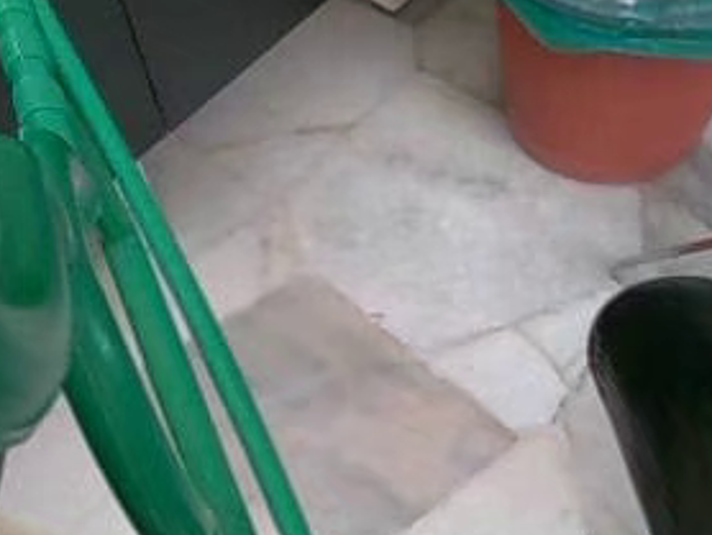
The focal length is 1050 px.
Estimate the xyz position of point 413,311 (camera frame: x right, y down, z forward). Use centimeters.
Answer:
(5.1, 4.0, 96.7)

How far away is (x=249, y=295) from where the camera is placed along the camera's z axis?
984mm

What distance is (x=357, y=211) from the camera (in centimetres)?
102.7

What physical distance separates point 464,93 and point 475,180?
0.365 feet

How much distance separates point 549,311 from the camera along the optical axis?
0.960m

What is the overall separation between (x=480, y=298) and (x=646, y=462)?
882mm

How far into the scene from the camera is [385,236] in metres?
1.009

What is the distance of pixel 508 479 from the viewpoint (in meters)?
0.884

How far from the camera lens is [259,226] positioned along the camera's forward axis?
1.025 metres

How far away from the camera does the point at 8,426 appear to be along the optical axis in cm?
6.7

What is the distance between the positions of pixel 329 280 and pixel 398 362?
10.7cm

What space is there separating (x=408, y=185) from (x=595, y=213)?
177 millimetres

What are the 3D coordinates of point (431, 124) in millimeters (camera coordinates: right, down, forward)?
(75, -145, 1075)

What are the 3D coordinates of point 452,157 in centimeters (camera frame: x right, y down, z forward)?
(9.4, -10.9, 105.3)

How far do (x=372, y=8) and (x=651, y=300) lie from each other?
43.52 inches

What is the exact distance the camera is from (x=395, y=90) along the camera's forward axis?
3.610 ft

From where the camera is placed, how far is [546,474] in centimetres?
88.5

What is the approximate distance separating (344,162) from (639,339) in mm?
968
